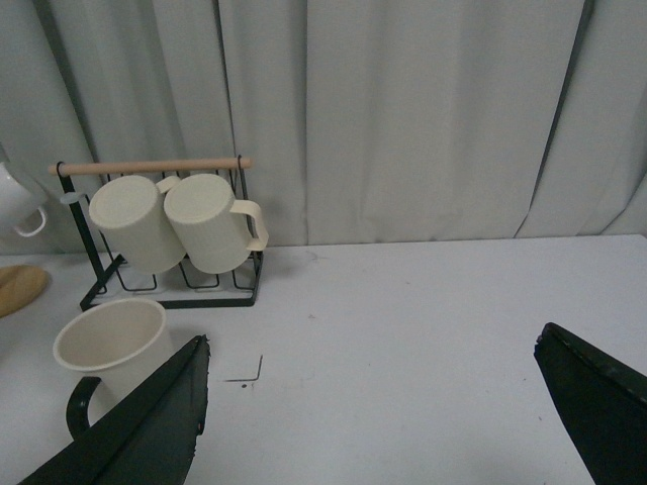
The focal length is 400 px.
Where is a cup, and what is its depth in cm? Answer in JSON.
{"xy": [205, 214], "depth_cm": 42.2}
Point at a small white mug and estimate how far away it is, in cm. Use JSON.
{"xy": [117, 343], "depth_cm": 39.9}
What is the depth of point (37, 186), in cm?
52.7
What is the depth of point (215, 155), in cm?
53.3
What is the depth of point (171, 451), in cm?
7.9
